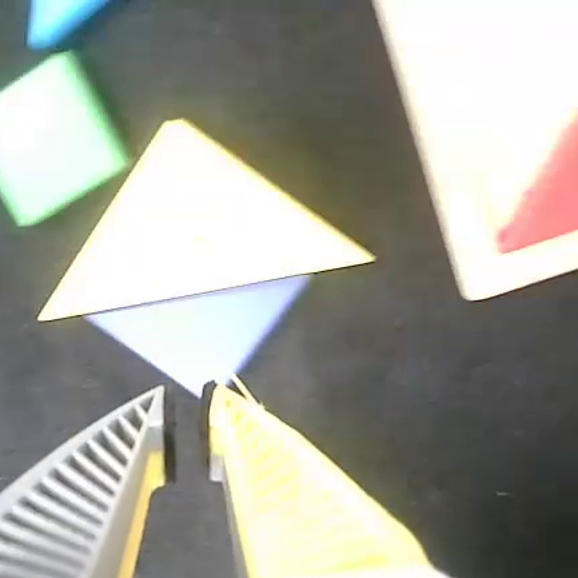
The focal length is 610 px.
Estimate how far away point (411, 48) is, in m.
0.16
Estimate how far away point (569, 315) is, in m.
0.18
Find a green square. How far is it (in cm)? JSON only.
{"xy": [43, 136], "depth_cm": 17.3}
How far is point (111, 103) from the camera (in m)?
0.18
